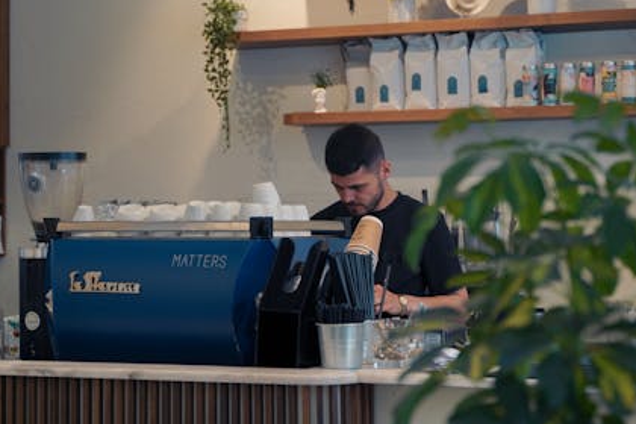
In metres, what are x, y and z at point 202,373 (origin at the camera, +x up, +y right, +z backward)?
(-0.32, -0.23, -2.74)

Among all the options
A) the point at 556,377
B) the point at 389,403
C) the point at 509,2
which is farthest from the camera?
the point at 509,2

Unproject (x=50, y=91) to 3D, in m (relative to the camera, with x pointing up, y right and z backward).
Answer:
(0.56, -1.25, -6.38)

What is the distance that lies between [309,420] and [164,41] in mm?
3752

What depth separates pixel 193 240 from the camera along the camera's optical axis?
291 cm

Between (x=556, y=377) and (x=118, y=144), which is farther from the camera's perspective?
(x=118, y=144)

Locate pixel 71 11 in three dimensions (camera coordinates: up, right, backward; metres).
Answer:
(0.93, -1.14, -6.35)

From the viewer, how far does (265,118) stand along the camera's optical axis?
5998mm

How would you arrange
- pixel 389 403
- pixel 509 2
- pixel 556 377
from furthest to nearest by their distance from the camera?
pixel 509 2
pixel 389 403
pixel 556 377

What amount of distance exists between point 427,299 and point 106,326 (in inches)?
49.3

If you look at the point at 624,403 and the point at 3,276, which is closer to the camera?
the point at 624,403

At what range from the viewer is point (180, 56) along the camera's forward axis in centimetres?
614

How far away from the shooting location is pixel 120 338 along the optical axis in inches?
117

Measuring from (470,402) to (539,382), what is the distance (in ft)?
0.32

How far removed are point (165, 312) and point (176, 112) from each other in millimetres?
3318

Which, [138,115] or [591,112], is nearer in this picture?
[591,112]

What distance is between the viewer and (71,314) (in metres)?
3.00

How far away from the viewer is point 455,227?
207 inches

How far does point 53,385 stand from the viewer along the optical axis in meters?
2.87

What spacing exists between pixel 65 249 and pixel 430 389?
190cm

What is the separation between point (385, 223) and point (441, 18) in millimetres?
1675

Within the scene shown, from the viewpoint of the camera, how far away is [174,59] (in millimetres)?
6160

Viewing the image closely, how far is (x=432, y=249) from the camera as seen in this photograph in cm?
412
